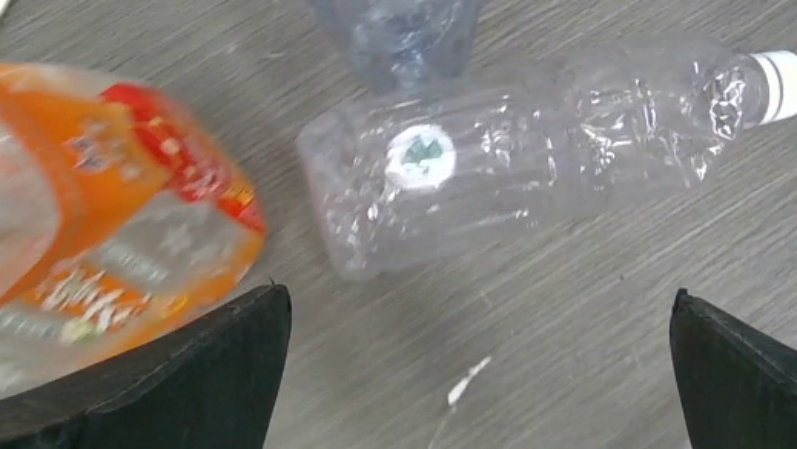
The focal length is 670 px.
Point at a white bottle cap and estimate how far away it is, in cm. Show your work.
Pixel: (780, 63)
Endpoints: (778, 52), (786, 117)
Size in pixels = sqrt((786 - 778)^2 + (117 - 52)^2) = 65 px
Physical size ≈ 2.8 cm
Distance from the camera = focal length * physical size / size in pixels = 670 * 2.8 / 65 = 28.9 cm
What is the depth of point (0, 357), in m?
0.209
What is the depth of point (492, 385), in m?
0.296
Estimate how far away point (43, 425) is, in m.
0.074
